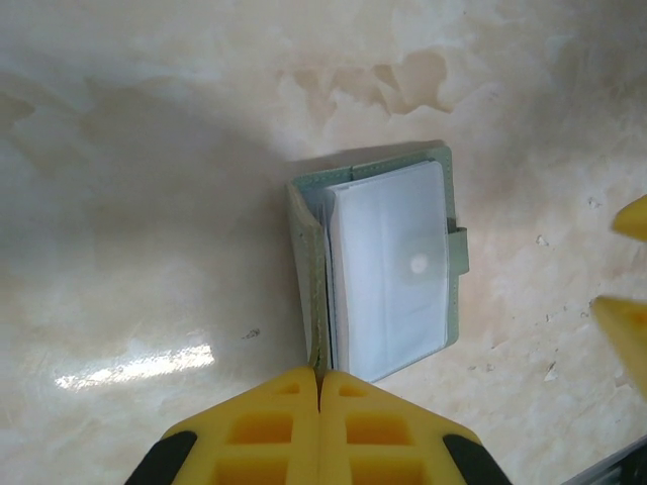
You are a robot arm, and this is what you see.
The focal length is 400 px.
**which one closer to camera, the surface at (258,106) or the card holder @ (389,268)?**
The surface at (258,106).

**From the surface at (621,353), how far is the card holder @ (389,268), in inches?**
3.4 in.

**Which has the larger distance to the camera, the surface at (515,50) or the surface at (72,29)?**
The surface at (515,50).

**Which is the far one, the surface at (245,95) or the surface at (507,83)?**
The surface at (507,83).

